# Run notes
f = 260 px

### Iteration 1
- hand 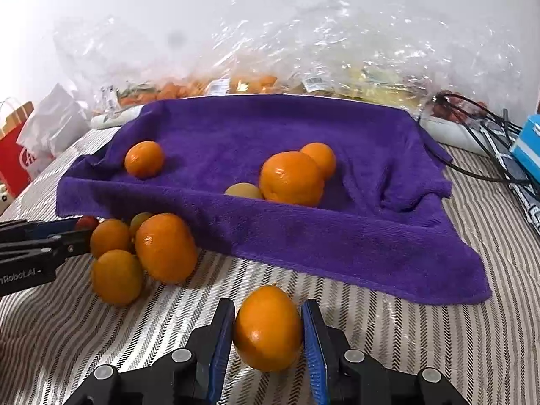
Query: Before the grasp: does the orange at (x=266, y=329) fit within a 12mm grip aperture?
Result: no

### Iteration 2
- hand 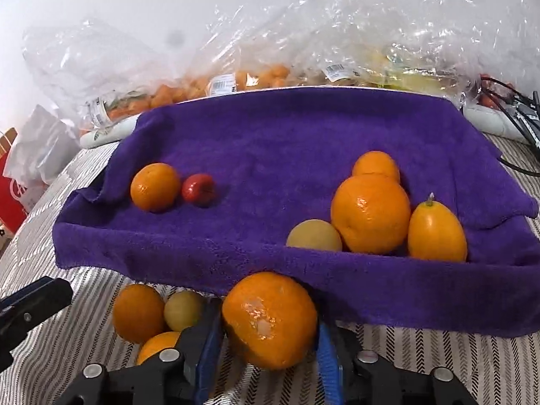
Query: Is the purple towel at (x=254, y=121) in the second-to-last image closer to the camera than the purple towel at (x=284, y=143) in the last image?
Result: no
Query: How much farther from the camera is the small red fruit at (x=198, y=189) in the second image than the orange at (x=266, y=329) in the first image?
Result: 80mm
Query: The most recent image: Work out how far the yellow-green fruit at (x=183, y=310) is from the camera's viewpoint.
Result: 119mm
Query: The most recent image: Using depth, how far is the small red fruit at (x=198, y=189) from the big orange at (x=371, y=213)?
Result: 118mm
